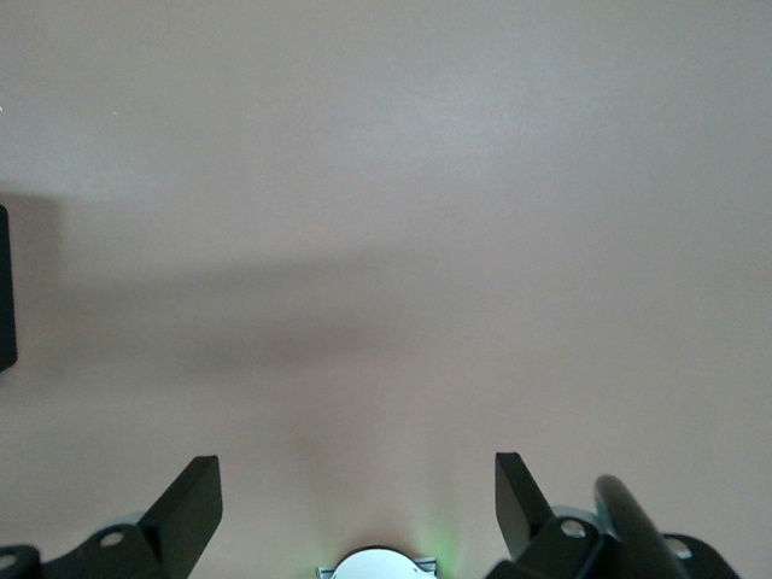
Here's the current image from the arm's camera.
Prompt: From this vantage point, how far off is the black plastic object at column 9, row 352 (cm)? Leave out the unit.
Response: 62.8

